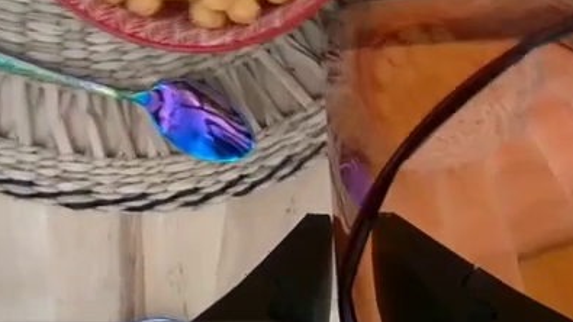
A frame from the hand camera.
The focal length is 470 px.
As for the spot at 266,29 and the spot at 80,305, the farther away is the spot at 80,305.
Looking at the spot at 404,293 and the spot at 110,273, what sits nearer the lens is the spot at 404,293.
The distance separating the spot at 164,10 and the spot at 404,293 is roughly 11.7 cm.
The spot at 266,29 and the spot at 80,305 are 21.0 cm apart.
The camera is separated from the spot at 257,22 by 15.5 cm.
